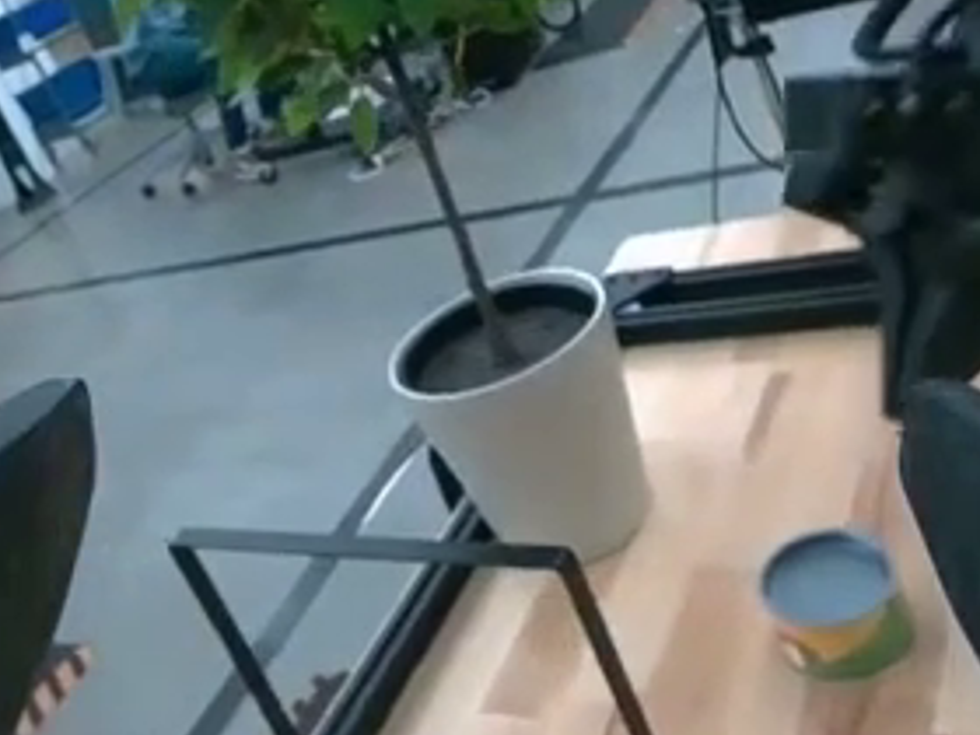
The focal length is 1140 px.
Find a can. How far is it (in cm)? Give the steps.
Position in the image: (838, 610)
Endpoints: (811, 536), (862, 678)
Span in pixels = sqrt((862 - 811)**2 + (678 - 536)**2) = 151 px
Physical span ~ 6.8 cm
Distance = focal length * physical span / span in pixels = 1140 * 6.8 / 151 = 51.3 cm
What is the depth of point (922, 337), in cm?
43.4
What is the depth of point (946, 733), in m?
0.475
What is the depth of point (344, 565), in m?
2.451
